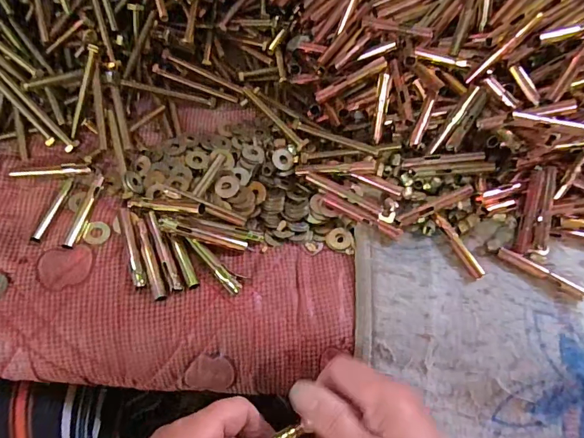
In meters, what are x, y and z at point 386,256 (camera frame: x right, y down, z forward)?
(0.073, 0.029, 0.333)

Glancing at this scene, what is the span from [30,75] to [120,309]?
0.215m

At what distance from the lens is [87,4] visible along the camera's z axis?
36.3cm

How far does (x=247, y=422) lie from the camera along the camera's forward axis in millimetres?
259

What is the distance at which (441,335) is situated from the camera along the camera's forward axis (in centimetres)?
31.1

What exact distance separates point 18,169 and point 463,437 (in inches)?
15.64

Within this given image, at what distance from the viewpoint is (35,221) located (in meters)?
0.327

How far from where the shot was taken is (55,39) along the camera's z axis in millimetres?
363

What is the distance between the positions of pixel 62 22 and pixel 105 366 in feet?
0.931

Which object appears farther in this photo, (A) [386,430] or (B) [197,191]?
(B) [197,191]

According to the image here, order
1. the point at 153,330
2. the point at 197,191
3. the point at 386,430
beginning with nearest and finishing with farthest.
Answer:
1. the point at 386,430
2. the point at 153,330
3. the point at 197,191

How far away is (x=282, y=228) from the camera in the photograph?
348 mm

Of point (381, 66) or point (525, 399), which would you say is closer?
point (525, 399)

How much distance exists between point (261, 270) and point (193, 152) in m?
0.124

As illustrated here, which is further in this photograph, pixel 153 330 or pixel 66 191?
pixel 66 191

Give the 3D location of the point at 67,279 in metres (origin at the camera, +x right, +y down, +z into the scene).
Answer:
(-0.160, 0.043, 0.307)

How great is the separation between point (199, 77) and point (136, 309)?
0.228m

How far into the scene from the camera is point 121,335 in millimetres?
302

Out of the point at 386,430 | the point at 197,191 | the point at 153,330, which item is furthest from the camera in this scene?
the point at 197,191

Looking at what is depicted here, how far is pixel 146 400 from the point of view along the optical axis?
464mm

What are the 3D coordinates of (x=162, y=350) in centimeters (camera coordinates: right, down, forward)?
(-9.1, 9.3, 30.3)

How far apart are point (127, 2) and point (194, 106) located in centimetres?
10.2

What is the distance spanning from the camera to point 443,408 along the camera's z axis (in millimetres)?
302
